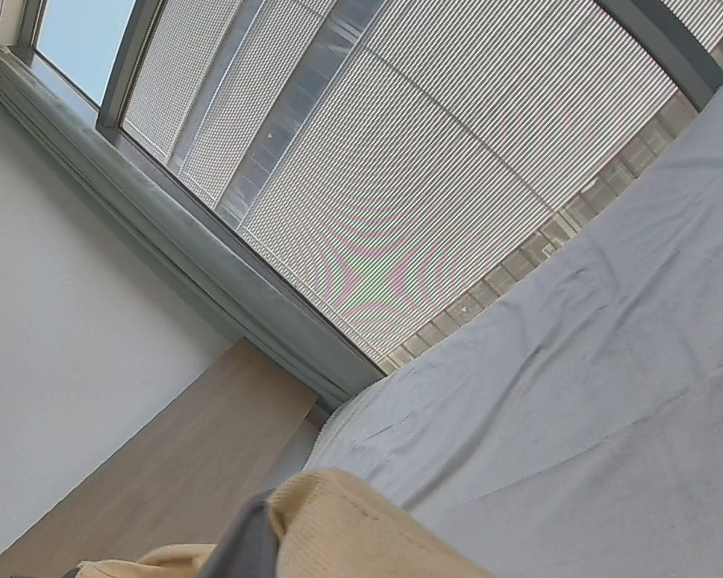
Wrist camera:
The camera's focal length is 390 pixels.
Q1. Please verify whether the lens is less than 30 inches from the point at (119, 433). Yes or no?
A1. no

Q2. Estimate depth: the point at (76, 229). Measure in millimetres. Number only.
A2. 1364

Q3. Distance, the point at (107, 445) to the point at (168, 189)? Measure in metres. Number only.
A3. 1.035

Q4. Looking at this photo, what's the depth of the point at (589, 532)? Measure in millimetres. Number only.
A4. 345

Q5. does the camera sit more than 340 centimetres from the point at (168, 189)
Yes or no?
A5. no

